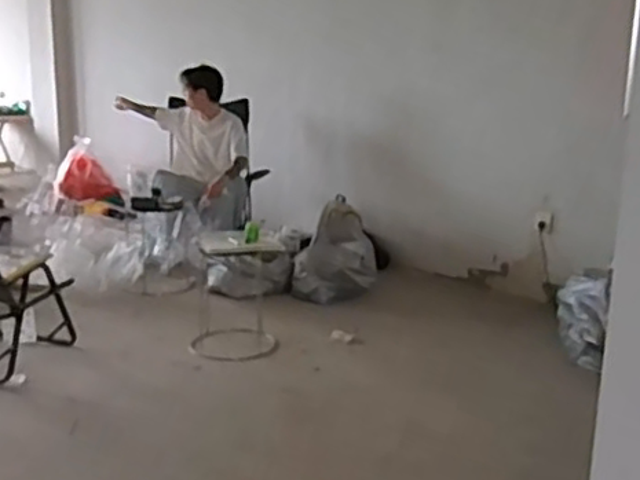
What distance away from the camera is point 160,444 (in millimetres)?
2645

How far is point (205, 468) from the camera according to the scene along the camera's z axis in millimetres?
2502

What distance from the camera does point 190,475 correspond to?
245.7 centimetres

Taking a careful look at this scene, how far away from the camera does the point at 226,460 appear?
8.446ft

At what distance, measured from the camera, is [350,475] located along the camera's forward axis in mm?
2556

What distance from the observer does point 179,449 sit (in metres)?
2.615

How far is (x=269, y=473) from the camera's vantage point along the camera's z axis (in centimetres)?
252.1

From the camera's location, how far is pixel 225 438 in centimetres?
272.6

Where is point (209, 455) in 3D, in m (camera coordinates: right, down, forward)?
(-0.349, 0.689, 2.582)

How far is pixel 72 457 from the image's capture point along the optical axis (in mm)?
2545

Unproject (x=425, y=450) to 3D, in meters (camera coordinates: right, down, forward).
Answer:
(0.366, 0.726, 2.768)
